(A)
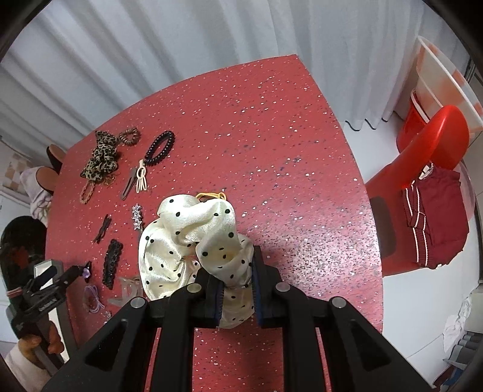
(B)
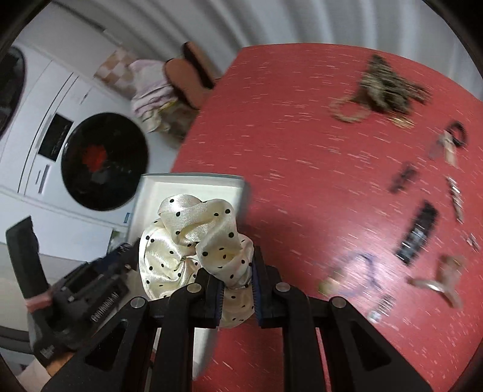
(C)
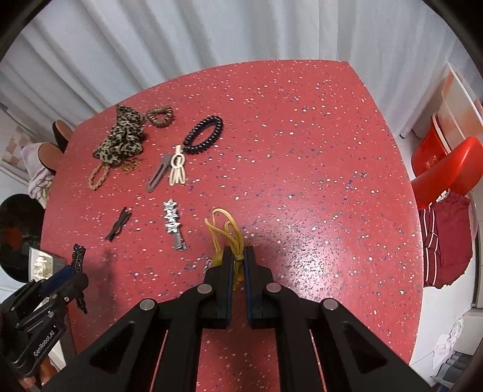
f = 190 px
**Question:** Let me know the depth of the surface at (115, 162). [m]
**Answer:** 0.250m

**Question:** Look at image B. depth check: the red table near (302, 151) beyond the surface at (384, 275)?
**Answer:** yes

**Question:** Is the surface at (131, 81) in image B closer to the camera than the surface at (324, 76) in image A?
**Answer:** no

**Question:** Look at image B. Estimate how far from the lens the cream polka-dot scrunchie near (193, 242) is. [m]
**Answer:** 0.095m

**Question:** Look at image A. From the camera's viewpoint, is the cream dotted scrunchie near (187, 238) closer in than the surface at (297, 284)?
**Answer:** yes

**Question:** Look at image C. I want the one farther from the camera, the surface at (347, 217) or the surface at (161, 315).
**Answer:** the surface at (347, 217)

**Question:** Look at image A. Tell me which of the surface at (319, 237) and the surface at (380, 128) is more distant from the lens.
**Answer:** the surface at (380, 128)

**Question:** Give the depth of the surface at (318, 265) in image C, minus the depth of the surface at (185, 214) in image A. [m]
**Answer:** 0.070m

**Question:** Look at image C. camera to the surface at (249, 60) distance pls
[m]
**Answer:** 0.460m

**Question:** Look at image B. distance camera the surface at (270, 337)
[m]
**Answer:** 0.179m

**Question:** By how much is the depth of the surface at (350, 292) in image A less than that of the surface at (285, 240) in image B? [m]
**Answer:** 0.055m

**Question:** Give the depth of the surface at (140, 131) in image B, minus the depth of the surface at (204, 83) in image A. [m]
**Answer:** 0.521m

